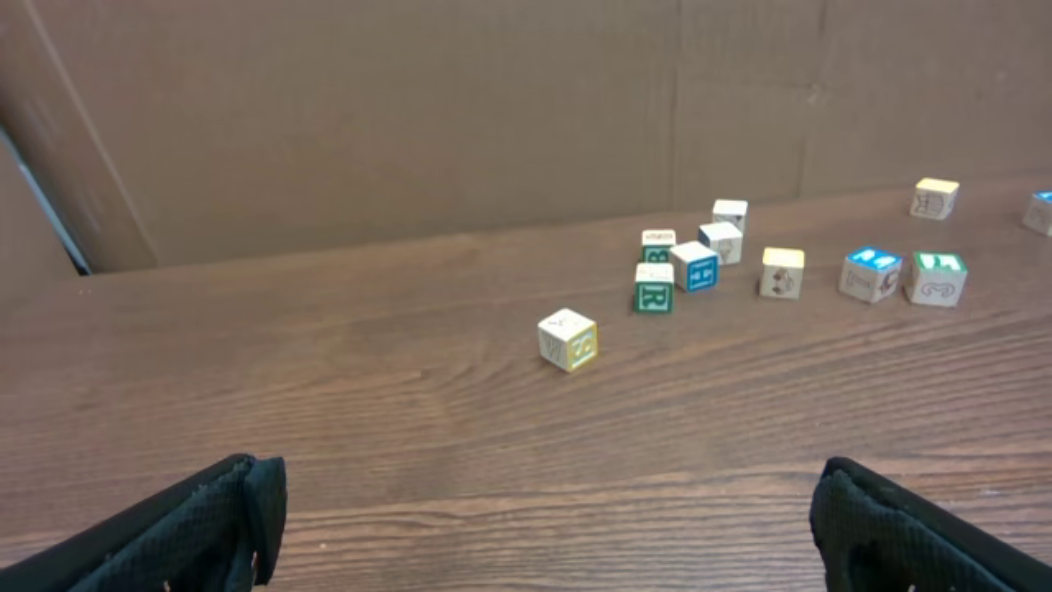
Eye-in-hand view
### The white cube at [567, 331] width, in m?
Around 0.042 m

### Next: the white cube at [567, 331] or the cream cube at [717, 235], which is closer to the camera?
The white cube

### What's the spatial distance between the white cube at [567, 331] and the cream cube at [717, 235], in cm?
Around 19.7 cm

